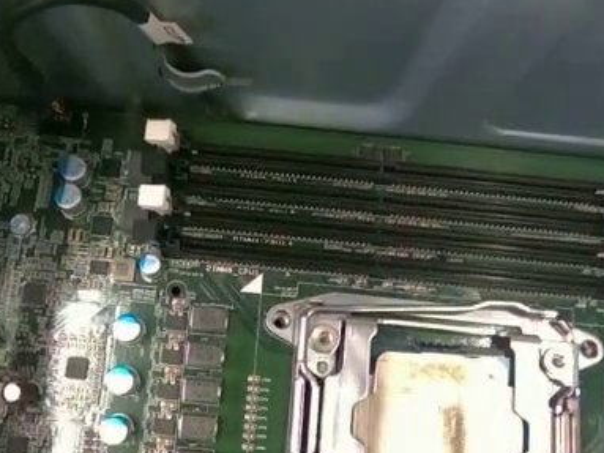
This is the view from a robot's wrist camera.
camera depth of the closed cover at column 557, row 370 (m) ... 0.187
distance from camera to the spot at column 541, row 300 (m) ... 0.199
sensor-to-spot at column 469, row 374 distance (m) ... 0.182
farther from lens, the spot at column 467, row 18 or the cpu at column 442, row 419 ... cpu at column 442, row 419
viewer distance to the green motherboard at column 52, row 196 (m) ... 0.189
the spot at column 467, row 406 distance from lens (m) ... 0.180
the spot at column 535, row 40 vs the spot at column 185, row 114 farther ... spot at column 185, row 114
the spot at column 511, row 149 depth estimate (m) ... 0.210
